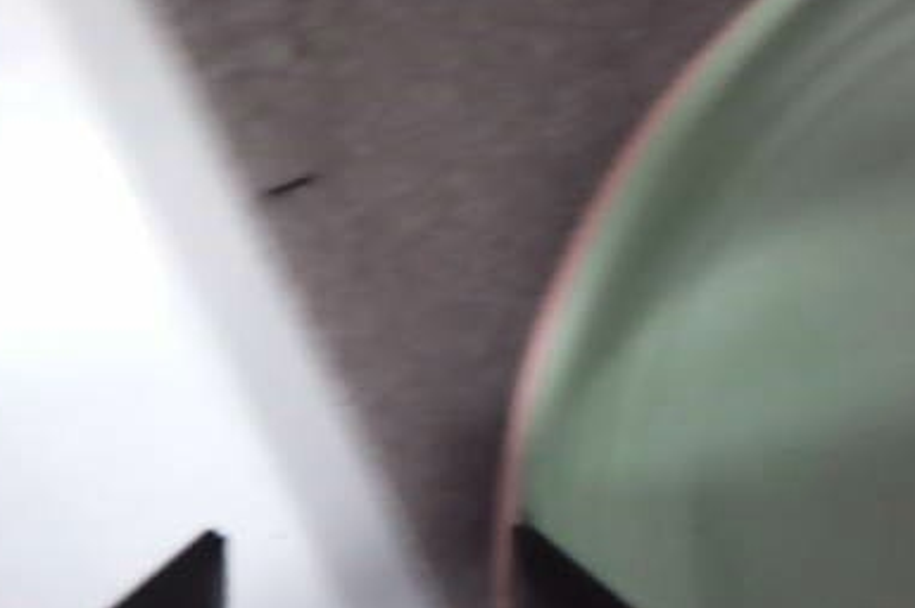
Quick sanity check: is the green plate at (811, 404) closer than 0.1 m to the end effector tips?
yes
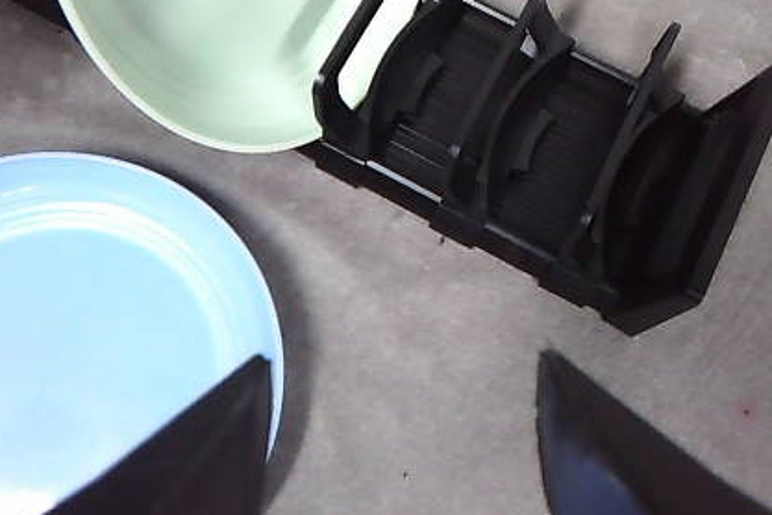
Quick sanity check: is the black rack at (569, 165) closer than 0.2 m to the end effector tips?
no
